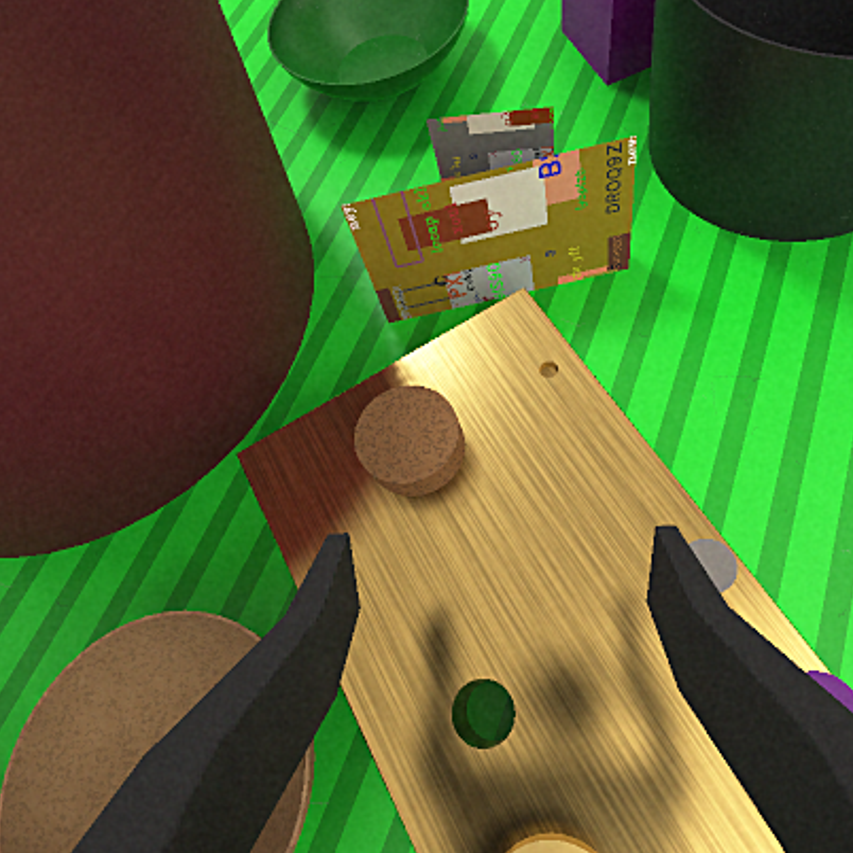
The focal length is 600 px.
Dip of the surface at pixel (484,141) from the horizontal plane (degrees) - 90°
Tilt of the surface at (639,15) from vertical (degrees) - 0°
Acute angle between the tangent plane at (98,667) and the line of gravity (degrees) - 19°
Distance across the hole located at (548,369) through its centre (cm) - 0.6 cm
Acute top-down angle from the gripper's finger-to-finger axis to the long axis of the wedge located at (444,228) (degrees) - 9°
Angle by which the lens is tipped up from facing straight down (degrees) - 27°
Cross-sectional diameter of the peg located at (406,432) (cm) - 3.3 cm
